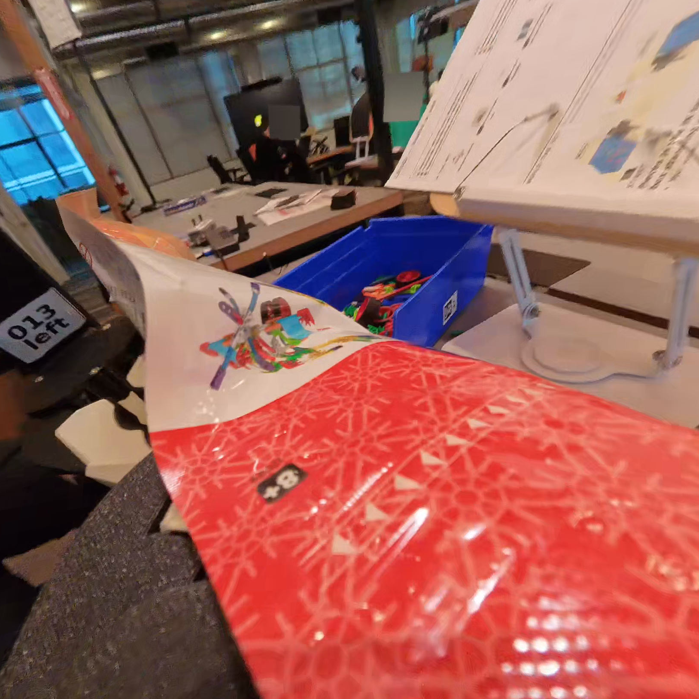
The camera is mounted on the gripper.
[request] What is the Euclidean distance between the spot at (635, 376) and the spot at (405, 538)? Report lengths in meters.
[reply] In the real scene, the spot at (635, 376) and the spot at (405, 538) are separated by 0.388 meters, point to point.
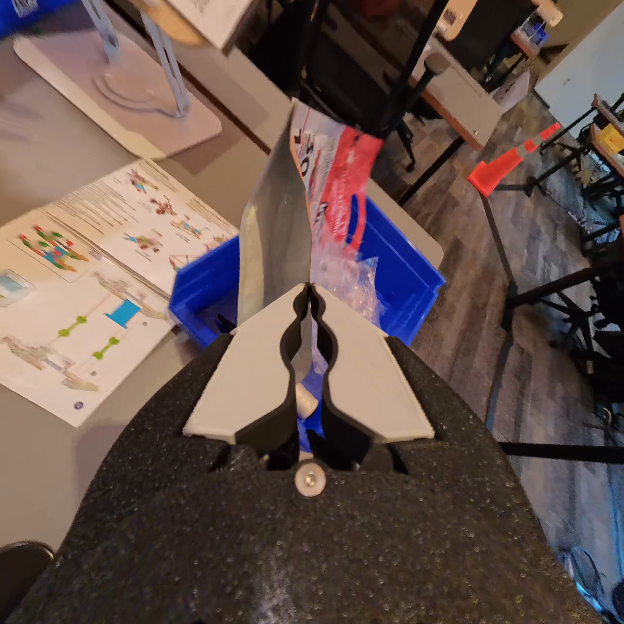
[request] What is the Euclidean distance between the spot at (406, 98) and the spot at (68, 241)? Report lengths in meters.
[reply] In the real scene, the spot at (406, 98) and the spot at (68, 241) are separated by 1.485 meters, point to point.
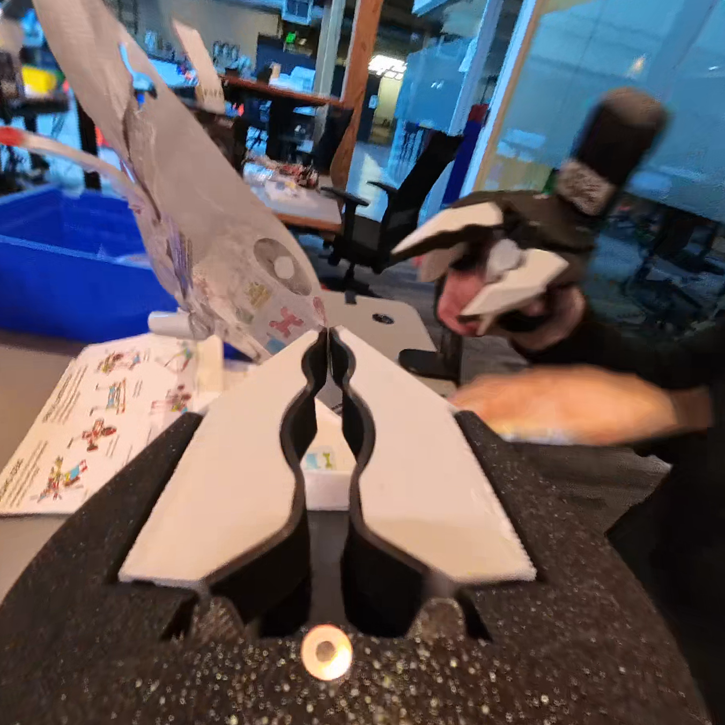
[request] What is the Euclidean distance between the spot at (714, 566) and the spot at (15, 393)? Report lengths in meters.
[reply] In the real scene, the spot at (714, 566) and the spot at (15, 393) are separated by 0.582 meters, point to point.
